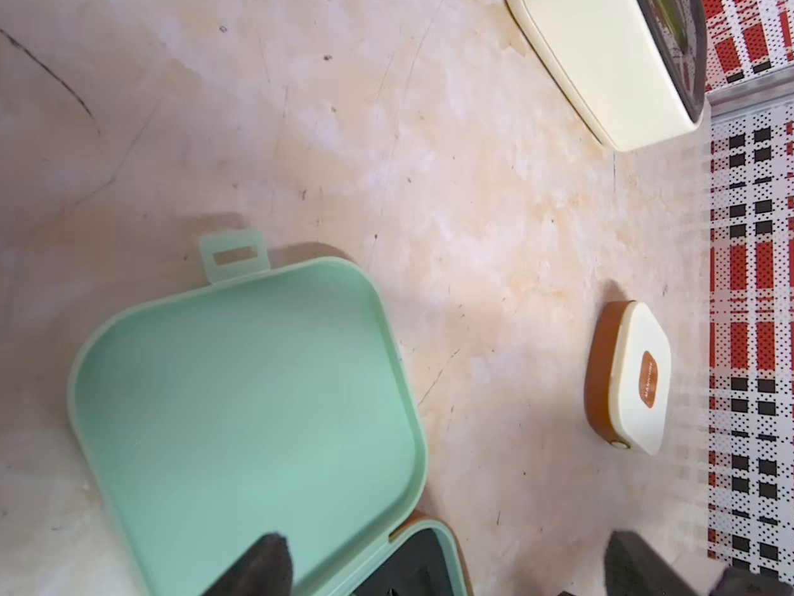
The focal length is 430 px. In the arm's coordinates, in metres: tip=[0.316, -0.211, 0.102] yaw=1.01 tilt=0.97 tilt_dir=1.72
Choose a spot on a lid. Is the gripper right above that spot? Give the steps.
Lid: at (243, 405)
Spot straight below the gripper: (272, 483)
Gap right in the image ≈ -0.011 m
Gap up in the image ≈ 0.026 m
Image right, in the arm's axes = (cos(yaw), sin(yaw)) = (cos(1.01), sin(1.01)) = (0.532, 0.847)
Image up, in the arm's axes = (-sin(yaw), cos(yaw)) = (-0.847, 0.532)
Move = gap right × image right + gap up × image up = -0.011 × (0.532, 0.847) + 0.026 × (-0.847, 0.532) = (-0.028, 0.005) m
Target = tip + move = (0.316, -0.211) + (-0.028, 0.005) = (0.288, -0.206) m
Length of the move = √((-0.028)² + 0.005²) = 0.028 m
Lined up (within 0.02 m)? 0.028 ≥ 0.02, so no
